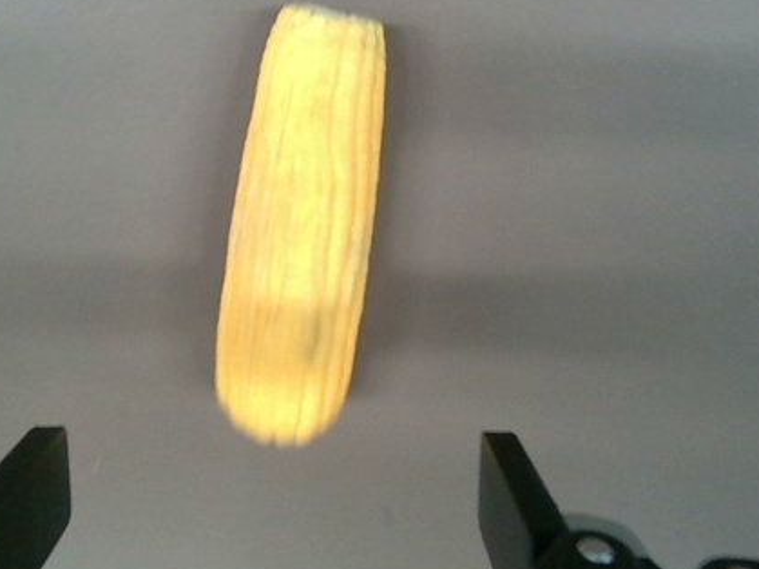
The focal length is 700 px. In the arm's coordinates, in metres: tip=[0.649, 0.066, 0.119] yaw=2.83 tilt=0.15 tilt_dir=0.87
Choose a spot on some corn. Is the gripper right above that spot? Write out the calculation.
Corn: at (305, 245)
Spot straight below the gripper: (304, 317)
Error right in the picture ≈ 0.001 m
Error up in the picture ≈ 0.024 m
Picture right, in the arm's axes = (cos(yaw), sin(yaw)) = (cos(2.83), sin(2.83)) = (-0.952, 0.307)
Picture up, in the arm's axes = (-sin(yaw), cos(yaw)) = (-0.307, -0.952)
Move = error right * picture right + error up * picture up = 0.001 * (-0.952, 0.307) + 0.024 * (-0.307, -0.952) = (-0.008, -0.023) m
New position = tip + move = (0.649, 0.066) + (-0.008, -0.023) = (0.641, 0.043) m
Length of the move = sqrt((-0.008)^2 + (-0.023)^2) = 0.024 m
Lined up (within 0.02 m)? 0.024 >= 0.02, so no
